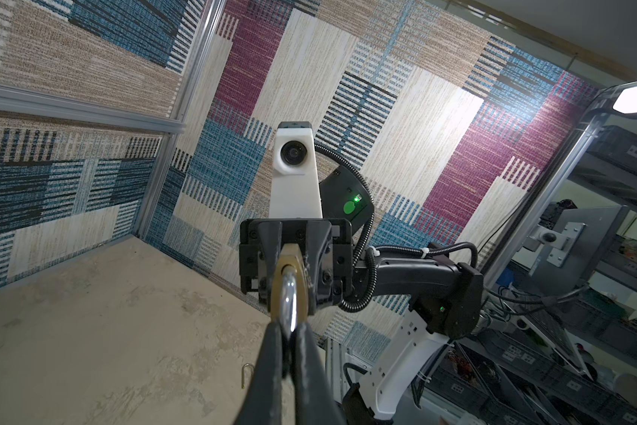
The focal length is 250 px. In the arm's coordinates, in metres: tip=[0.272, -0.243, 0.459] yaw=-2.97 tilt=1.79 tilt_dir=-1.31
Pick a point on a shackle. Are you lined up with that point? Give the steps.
Shackle: pixel (288, 298)
Where the gripper would land, going straight down: (290, 338)
Offset right in the image ≈ -0.006 m
Offset up in the image ≈ -0.001 m
Image right, in the arm's axes = (cos(yaw), sin(yaw)) = (cos(-2.97), sin(-2.97)) = (-0.985, -0.171)
Image up, in the arm's axes = (-sin(yaw), cos(yaw)) = (0.171, -0.985)
Move = offset right × image right + offset up × image up = -0.006 × (-0.985, -0.171) + (-0.001) × (0.171, -0.985) = (0.006, 0.002) m
New position = tip + move = (0.272, -0.243) + (0.006, 0.002) = (0.278, -0.241) m
Distance to move = √(0.006² + 0.002²) = 0.006 m
Lined up (within 0.02 m)? 0.006 < 0.02, so yes
